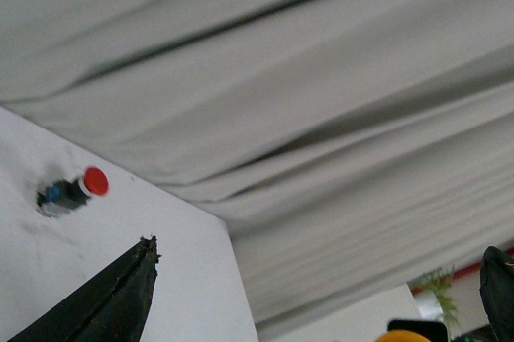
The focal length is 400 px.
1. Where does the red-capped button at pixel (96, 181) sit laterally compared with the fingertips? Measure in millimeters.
left: 225mm
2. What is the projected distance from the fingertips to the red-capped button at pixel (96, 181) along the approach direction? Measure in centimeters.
31.6cm
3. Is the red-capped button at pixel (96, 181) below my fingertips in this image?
no
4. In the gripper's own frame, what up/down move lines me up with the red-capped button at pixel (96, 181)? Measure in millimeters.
down: 187mm
